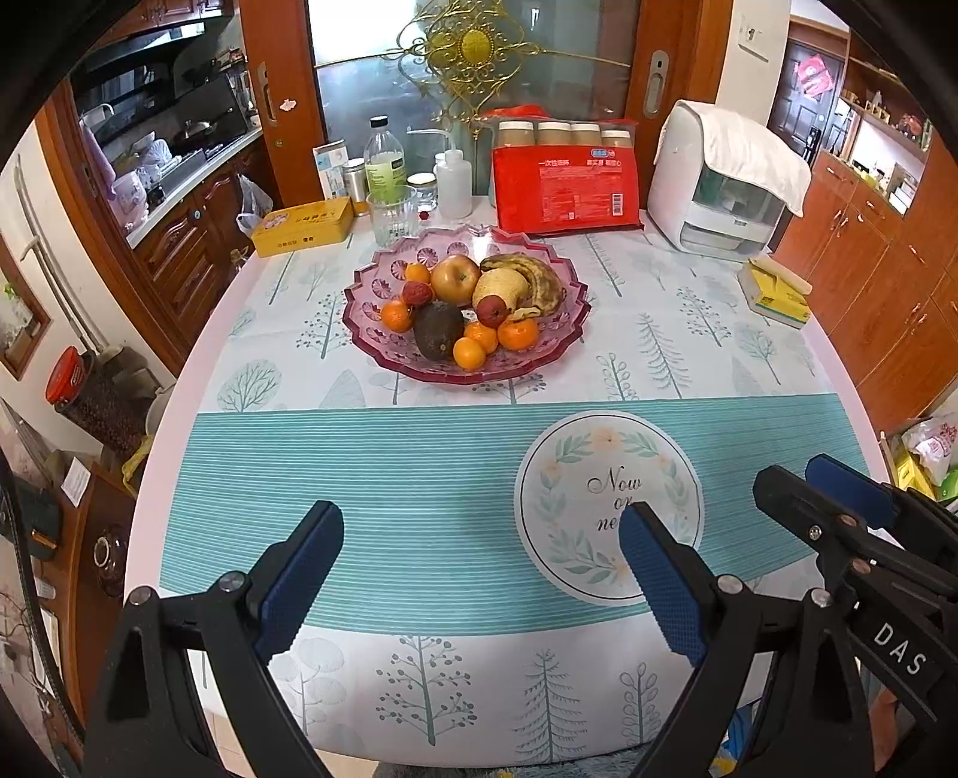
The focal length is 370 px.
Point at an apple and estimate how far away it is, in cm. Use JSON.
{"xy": [457, 274], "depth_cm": 42.6}
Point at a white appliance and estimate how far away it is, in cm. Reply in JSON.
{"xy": [710, 214], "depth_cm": 48.5}
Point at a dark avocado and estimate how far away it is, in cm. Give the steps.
Pixel: (437, 328)
Edge pixels: (414, 330), (463, 330)
Span in pixels = 463 − 414 = 49 px
Real span ≈ 5.3 cm
Distance from the camera = focal length × real span / span in pixels = 370 × 5.3 / 49 = 40.0 cm
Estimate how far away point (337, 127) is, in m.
0.539
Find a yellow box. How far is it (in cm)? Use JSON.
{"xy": [324, 222], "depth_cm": 54.2}
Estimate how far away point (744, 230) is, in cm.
50.0
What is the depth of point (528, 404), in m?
0.395
